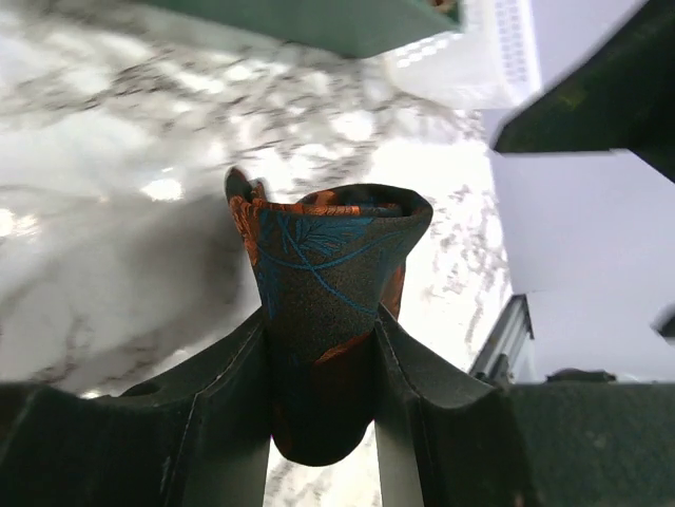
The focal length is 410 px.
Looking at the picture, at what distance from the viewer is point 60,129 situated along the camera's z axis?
5.88 inches

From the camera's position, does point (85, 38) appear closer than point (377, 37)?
Yes

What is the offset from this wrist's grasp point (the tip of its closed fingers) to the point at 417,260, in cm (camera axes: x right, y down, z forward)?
(8.1, -1.7, 25.4)

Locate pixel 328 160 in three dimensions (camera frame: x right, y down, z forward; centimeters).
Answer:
(-0.8, -7.0, 29.3)

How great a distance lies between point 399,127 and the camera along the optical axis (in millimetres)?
403

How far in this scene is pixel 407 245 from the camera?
0.116 meters

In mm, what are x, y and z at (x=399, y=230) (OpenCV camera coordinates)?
(15, -7, 108)

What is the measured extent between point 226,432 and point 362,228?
0.053 meters

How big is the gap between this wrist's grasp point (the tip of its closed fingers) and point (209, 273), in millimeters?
76

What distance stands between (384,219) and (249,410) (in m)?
0.056

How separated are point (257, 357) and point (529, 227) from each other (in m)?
0.742

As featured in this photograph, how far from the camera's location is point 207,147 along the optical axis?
0.672 feet

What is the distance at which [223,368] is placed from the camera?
8.7cm

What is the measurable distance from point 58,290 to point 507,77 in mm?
547

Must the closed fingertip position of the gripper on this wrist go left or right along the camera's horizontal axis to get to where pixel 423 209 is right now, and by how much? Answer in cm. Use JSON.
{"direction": "right", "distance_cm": 3.1}

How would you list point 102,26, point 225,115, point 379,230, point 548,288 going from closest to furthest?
point 379,230, point 102,26, point 225,115, point 548,288

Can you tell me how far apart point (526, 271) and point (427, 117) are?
43.3 cm

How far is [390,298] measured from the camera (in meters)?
0.135

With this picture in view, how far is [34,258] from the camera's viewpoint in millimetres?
138

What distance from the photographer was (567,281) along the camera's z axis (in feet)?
2.432

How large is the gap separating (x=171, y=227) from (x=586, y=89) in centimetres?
17.9

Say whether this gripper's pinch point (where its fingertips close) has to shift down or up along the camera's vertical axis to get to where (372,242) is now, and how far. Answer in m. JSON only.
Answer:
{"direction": "up", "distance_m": 0.023}

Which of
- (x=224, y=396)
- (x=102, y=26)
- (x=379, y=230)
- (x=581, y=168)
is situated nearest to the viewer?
(x=224, y=396)

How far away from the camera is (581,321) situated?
748mm

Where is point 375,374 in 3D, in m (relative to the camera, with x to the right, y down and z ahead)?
(0.010, 0.031, 0.111)

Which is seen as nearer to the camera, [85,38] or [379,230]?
[379,230]

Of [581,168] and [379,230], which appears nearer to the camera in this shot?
[379,230]
